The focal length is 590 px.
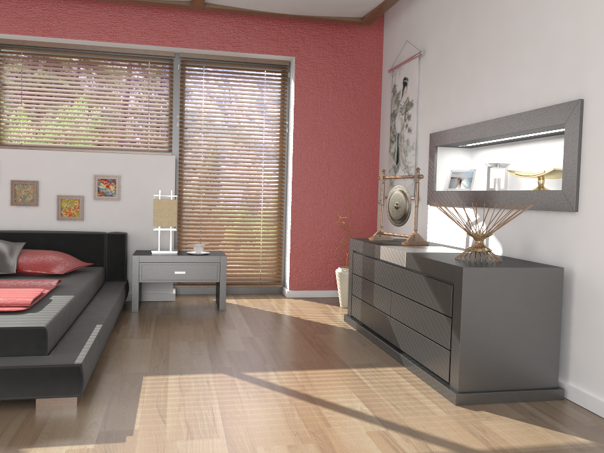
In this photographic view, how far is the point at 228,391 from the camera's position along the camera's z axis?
2.66m

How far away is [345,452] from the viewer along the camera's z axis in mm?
2063

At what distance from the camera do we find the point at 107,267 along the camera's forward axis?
456cm

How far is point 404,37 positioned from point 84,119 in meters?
2.76

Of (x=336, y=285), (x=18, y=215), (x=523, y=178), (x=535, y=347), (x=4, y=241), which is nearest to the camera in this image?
(x=535, y=347)

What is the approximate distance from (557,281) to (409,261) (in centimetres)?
76

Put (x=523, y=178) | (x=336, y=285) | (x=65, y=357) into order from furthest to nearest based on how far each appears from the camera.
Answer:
1. (x=336, y=285)
2. (x=523, y=178)
3. (x=65, y=357)

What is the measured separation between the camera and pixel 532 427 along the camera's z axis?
2.34 meters

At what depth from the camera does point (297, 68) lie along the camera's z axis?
5080 millimetres

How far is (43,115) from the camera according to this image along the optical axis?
483 cm

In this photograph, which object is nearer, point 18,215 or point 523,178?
point 523,178

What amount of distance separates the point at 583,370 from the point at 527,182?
4.10 feet

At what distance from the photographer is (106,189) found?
4.70 meters

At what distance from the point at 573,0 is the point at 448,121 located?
4.27 feet

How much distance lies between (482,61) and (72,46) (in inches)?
130

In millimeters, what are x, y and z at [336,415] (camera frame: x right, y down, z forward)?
(141, 778, 2411)

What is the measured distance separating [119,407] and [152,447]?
0.44 metres

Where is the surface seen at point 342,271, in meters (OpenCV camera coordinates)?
(0.32, 0.36, 4.71)

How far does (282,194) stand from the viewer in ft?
17.4

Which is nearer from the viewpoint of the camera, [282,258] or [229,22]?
[229,22]

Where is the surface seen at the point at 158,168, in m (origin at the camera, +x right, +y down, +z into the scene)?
(-1.17, -0.48, 4.78)

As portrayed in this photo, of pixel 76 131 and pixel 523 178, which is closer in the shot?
pixel 523 178

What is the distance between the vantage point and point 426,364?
2918 mm
